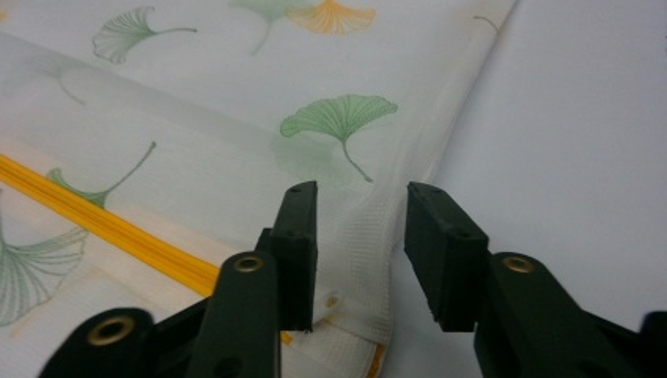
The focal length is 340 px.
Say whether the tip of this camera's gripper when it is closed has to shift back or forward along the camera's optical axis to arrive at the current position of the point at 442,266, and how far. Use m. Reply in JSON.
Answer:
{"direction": "back", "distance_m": 0.038}

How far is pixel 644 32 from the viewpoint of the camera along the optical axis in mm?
200

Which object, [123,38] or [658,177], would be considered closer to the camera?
[658,177]

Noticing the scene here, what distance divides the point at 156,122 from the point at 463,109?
15.8cm

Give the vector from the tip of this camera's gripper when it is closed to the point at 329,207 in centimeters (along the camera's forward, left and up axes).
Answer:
(2.6, 1.0, -0.1)

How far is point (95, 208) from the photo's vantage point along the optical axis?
15.0 centimetres

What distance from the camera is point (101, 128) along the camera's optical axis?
176 millimetres

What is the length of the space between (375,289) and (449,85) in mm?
126

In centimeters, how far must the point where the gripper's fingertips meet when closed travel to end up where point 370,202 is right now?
2.4

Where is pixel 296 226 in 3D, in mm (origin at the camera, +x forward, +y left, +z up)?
(77, 8, -8)

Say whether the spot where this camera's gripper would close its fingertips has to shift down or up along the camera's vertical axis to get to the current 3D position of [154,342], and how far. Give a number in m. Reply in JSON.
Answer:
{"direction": "down", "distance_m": 0.020}

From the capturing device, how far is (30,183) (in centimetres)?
15.9

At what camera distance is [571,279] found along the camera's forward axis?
0.127 meters

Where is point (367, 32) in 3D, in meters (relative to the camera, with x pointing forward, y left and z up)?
(0.209, -0.021, 0.096)

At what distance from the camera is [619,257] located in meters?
0.130

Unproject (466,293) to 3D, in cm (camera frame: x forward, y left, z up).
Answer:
(7.4, -2.9, -2.3)

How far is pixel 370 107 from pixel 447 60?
0.058 meters

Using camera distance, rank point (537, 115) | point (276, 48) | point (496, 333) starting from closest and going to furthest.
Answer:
1. point (496, 333)
2. point (537, 115)
3. point (276, 48)

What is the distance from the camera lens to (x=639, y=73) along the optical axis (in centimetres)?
18.2

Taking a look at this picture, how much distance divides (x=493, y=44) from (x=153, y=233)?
20.6 cm

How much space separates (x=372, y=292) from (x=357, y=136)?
0.085 meters

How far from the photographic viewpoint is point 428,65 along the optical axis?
7.53 inches

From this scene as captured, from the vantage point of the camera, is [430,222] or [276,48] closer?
[430,222]

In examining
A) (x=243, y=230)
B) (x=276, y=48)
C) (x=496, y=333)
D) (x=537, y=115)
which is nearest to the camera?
(x=496, y=333)

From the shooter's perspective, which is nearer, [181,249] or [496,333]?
[496,333]

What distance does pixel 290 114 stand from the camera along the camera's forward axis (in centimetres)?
17.6
